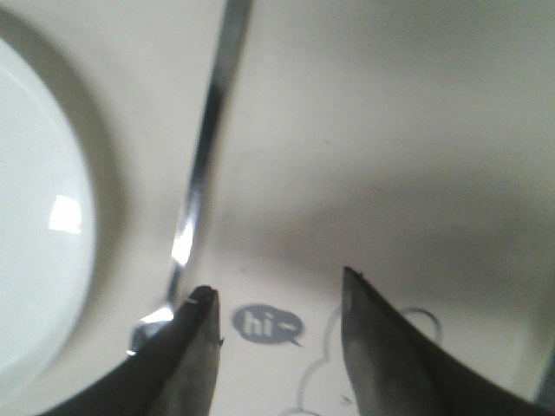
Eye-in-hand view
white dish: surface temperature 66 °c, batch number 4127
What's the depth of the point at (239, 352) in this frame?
About 187 millimetres.
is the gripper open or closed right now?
it's open
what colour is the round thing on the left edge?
it's white.
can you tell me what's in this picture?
a blurry close-up of two dark gripper fingers over a pale surface with printed grey shapes, next to a thin shiny metal utensil and part of a round white dish.
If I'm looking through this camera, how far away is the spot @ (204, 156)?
About 174 millimetres.
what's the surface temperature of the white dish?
66 °c
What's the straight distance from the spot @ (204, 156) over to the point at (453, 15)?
About 111 millimetres.
